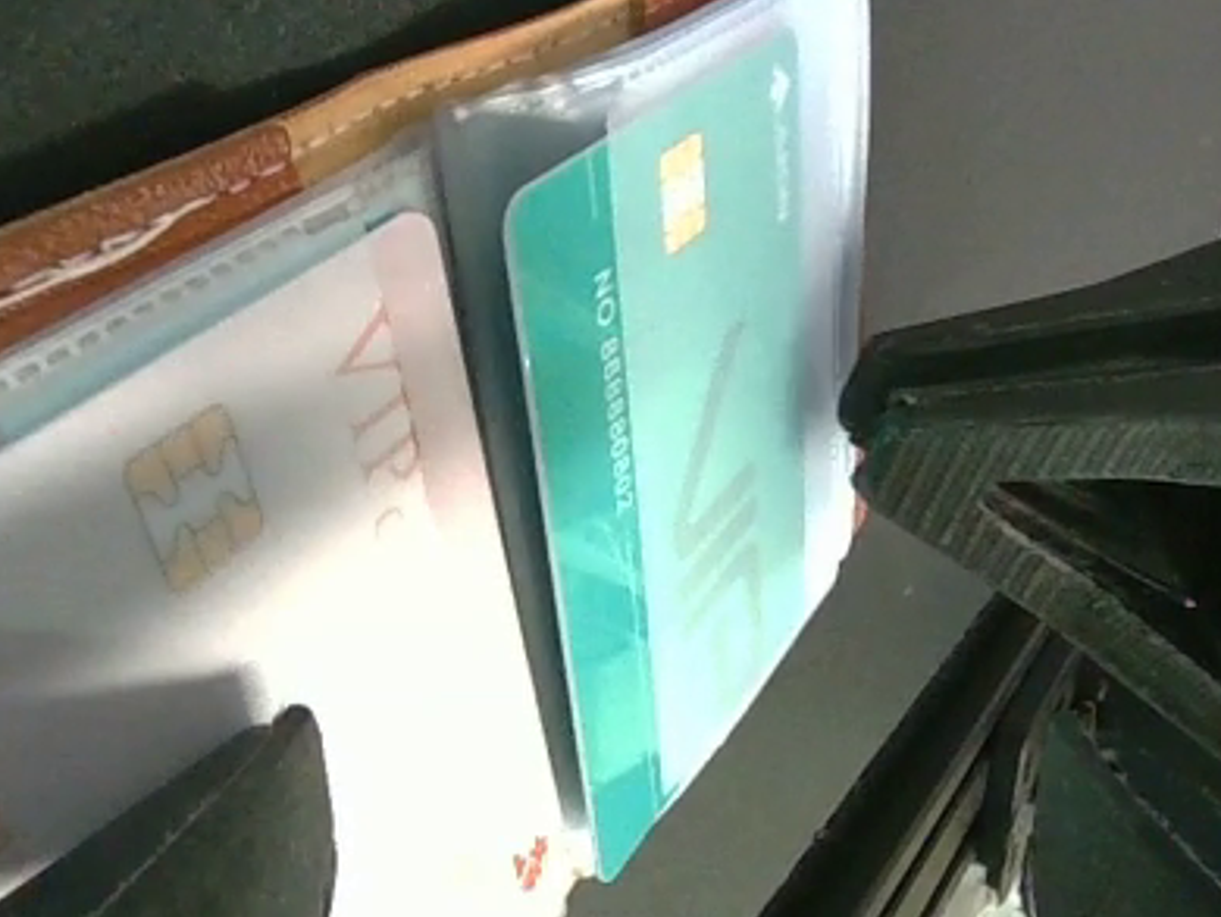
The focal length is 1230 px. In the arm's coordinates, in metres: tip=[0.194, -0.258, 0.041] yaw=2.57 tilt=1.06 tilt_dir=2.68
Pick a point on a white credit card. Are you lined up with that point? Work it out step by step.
White credit card: at (252, 530)
Where the gripper would land if it went straight down: (403, 686)
Error right in the picture: about -0.014 m
Error up in the picture: about 0.022 m
Picture right, in the arm's axes = (cos(yaw), sin(yaw)) = (cos(2.57), sin(2.57)) = (-0.841, 0.541)
Picture up, in the arm's axes = (-sin(yaw), cos(yaw)) = (-0.541, -0.841)
Move = error right * picture right + error up * picture up = -0.014 * (-0.841, 0.541) + 0.022 * (-0.541, -0.841) = (0.000, -0.026) m
New position = tip + move = (0.194, -0.258) + (0.000, -0.026) = (0.194, -0.284) m
Length of the move = sqrt(0.000^2 + (-0.026)^2) = 0.026 m
Lined up (within 0.02 m)? 0.026 >= 0.02, so no
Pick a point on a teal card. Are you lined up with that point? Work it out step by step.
Teal card: at (655, 264)
Where the gripper would land if it went straight down: (403, 686)
Error right in the picture: about 0.033 m
Error up in the picture: about 0.032 m
Picture right, in the arm's axes = (cos(yaw), sin(yaw)) = (cos(2.57), sin(2.57)) = (-0.841, 0.541)
Picture up, in the arm's axes = (-sin(yaw), cos(yaw)) = (-0.541, -0.841)
Move = error right * picture right + error up * picture up = 0.033 * (-0.841, 0.541) + 0.032 * (-0.541, -0.841) = (-0.045, -0.009) m
New position = tip + move = (0.194, -0.258) + (-0.045, -0.009) = (0.149, -0.267) m
Length of the move = sqrt((-0.045)^2 + (-0.009)^2) = 0.046 m
Lined up (within 0.02 m)? 0.046 >= 0.02, so no
